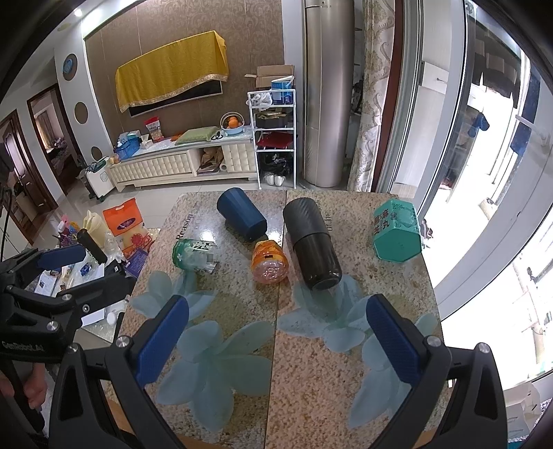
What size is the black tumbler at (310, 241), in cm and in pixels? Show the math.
Actual span ≈ 18.4 cm
Edges: (296, 198), (327, 289)
Span in the image = √((327 - 296)² + (289 - 198)²) = 96 px
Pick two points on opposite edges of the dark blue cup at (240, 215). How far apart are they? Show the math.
Actual span ≈ 6.8 cm
Edges: (229, 224), (254, 205)
Span in the image = √((254 - 229)² + (224 - 205)²) = 31 px
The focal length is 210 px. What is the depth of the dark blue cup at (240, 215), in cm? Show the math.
Distance = focal length × actual span / span in the image = 210 × 6.8 / 31 = 46.1 cm
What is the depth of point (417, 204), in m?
1.03
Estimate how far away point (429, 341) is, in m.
0.07
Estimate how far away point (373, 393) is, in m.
0.24
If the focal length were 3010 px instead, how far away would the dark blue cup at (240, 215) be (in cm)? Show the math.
Distance = focal length × actual span / span in the image = 3010 × 6.8 / 31 = 660.3 cm
